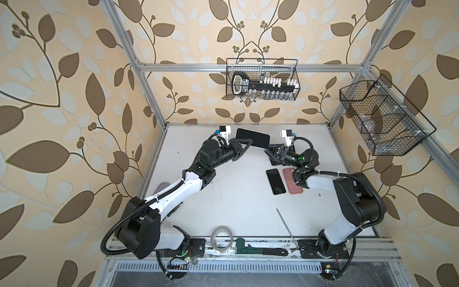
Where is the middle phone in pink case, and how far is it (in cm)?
(277, 186), 93.3 cm
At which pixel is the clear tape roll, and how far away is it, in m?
(222, 250), 0.727 m
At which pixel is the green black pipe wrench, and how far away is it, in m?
(240, 249), 0.739 m
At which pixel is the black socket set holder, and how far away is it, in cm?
(241, 85), 85.2 cm
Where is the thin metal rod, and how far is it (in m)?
(296, 246), 0.754 m
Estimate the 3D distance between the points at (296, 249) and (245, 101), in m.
0.83
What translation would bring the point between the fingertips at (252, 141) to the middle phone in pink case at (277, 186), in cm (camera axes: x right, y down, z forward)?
14.9, 23.7, 20.3
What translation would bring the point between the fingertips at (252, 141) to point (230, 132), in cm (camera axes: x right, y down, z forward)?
-9.4, -3.9, -1.1
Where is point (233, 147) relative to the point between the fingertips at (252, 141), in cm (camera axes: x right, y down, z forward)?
-8.0, 2.3, -6.7
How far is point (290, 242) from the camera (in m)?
0.77
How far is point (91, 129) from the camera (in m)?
0.66
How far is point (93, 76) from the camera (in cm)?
67.3
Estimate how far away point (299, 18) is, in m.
0.77
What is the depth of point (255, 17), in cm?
77.4
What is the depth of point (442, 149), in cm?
57.3
